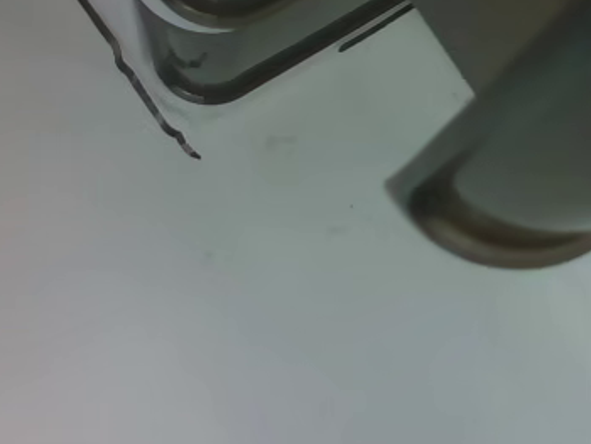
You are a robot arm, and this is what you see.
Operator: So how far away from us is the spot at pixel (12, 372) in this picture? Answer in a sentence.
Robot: Relative to the camera, the spot at pixel (12, 372) sits at a depth of 12 inches.
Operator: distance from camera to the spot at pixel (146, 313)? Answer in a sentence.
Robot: The spot at pixel (146, 313) has a depth from the camera of 12 inches.
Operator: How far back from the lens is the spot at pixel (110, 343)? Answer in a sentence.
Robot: The range from the camera to the spot at pixel (110, 343) is 12 inches.
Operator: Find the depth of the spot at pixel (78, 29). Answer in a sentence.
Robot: The camera is separated from the spot at pixel (78, 29) by 12 inches.
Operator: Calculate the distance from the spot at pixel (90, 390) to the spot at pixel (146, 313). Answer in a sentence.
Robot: As the crow flies, the spot at pixel (90, 390) to the spot at pixel (146, 313) is 1 inch.
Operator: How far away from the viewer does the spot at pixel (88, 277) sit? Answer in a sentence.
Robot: From where the picture was taken, the spot at pixel (88, 277) is about 12 inches away.
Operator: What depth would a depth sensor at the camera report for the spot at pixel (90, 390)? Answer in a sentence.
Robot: The spot at pixel (90, 390) is at a depth of 12 inches.
